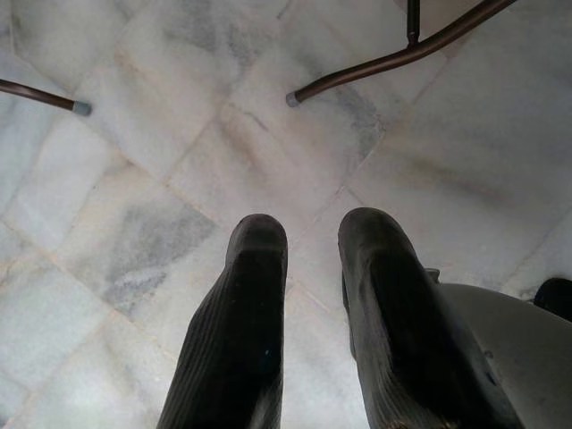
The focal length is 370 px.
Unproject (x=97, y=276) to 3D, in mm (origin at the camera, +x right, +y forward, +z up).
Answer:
(-359, 700, -118)

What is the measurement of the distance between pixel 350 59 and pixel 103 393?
771 millimetres

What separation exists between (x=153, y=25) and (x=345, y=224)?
2.582 ft

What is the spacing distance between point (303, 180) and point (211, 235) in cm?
19.6

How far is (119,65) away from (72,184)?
0.257 meters

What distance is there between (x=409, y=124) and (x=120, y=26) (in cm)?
60.6

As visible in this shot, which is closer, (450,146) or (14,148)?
(450,146)

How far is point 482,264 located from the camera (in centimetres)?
62.1

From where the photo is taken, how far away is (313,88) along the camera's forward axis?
2.093 ft

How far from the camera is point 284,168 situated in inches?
26.55

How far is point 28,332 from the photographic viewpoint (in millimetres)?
711

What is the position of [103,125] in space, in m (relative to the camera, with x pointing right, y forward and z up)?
(-0.364, 0.731, 0.178)

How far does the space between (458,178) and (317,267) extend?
29.4 cm

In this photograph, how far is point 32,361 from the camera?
706 millimetres

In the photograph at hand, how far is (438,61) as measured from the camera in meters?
0.657

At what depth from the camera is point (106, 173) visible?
2.359 ft

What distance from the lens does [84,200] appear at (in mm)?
720

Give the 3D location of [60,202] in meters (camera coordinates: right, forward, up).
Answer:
(-0.447, 0.727, 0.025)

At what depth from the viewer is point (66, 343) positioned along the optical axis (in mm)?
699

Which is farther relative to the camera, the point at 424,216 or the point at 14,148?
the point at 14,148
